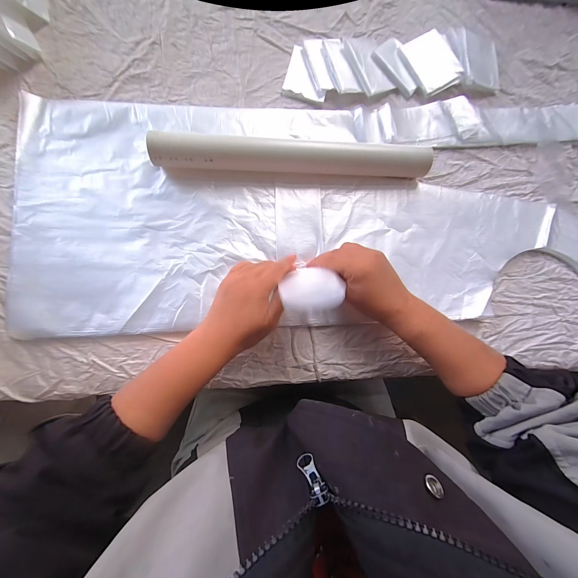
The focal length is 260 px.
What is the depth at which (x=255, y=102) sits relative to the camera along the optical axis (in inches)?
14.65

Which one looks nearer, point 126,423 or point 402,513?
point 402,513

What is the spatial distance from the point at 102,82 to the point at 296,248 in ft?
1.152

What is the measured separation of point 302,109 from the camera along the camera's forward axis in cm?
36.6

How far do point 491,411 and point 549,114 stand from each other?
18.31 inches

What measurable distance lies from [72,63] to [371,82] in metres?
0.415

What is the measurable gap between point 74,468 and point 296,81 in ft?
1.641

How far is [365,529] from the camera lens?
12.2 cm

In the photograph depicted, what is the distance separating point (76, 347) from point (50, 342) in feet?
0.092

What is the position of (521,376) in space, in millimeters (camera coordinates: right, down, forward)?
(232, 87, 257)

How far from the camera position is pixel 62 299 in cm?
30.5

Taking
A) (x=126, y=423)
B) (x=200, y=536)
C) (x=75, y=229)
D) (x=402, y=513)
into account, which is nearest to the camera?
(x=402, y=513)

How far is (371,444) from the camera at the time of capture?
0.495 feet

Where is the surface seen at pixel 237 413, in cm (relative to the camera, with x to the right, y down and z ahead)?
(-7.7, 18.5, 38.3)

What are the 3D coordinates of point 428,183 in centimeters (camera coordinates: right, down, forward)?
(20.7, -15.6, 38.0)

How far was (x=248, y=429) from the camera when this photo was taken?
24.9cm

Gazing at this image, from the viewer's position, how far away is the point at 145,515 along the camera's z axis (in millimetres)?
172

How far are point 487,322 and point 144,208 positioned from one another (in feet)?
1.597

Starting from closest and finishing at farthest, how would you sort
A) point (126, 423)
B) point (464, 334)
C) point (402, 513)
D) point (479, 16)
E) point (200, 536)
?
1. point (402, 513)
2. point (200, 536)
3. point (126, 423)
4. point (464, 334)
5. point (479, 16)

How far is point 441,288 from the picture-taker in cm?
35.3

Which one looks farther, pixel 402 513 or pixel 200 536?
pixel 200 536

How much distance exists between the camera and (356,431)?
157 mm

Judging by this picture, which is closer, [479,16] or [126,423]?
[126,423]
